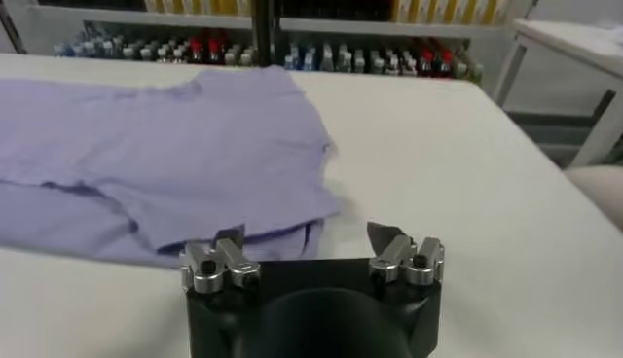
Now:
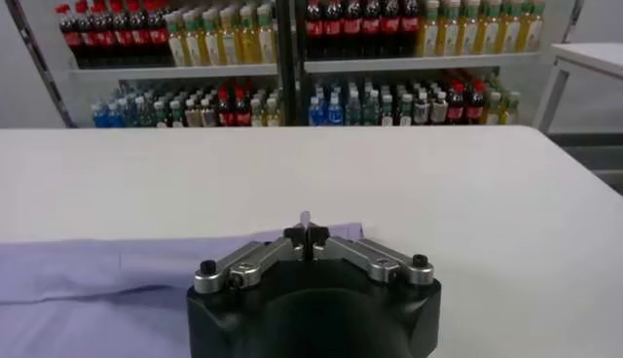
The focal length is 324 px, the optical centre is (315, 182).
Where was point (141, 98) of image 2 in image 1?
[109, 43]
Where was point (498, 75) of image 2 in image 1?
[468, 49]
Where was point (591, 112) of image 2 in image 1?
[550, 93]
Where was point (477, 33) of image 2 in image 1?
[448, 3]
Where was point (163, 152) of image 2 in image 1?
[131, 82]
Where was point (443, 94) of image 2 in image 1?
[413, 62]
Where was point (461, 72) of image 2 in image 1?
[433, 42]
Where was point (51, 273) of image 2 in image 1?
[25, 169]
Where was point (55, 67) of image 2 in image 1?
[12, 1]
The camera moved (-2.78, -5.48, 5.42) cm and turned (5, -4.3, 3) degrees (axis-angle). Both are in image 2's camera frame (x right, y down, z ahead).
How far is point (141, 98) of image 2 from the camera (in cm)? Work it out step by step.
Same point in image 1: (109, 43)
Lens distortion: small
Corrected for the turn = (109, 43) rotated by (-5, 4.3, -3) degrees = (142, 90)
Shift in y = 90 - 98 = -8 px, too small to triangulate
Depth ≈ 138.5 cm
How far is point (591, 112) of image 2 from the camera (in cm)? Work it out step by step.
Same point in image 1: (550, 93)
Lens distortion: small
Corrected for the turn = (550, 93) rotated by (-5, 4.3, -3) degrees = (579, 105)
Shift in x = 579 - 591 = -12 px
Pixels from centre = 579 - 315 = 264 px
Depth = (focal length · move right - pixels from centre · move ahead) / shift = (324 · (-2.78) - 264 · 5.42) / (-12) = (-900.72 - 1430.88) / (-12) = -2331.6 / (-12) = 194.3 cm
